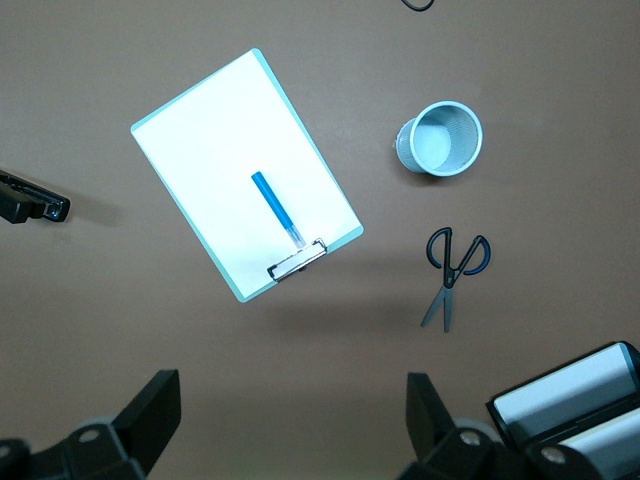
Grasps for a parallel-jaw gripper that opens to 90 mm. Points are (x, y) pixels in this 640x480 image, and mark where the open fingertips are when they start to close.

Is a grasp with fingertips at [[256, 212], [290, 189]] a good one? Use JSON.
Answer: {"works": true}

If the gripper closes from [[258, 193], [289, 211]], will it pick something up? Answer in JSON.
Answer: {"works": false, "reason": "slips"}

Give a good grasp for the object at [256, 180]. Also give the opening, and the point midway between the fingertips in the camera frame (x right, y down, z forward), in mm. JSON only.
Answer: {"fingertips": [[264, 211], [286, 197]], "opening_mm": 40, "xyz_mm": [-70, -55, 576]}

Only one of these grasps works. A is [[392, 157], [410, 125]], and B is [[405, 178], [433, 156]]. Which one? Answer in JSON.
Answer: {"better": "B", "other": "finger_hits_object"}

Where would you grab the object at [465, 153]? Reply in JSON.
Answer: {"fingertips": [[405, 115], [422, 128]]}

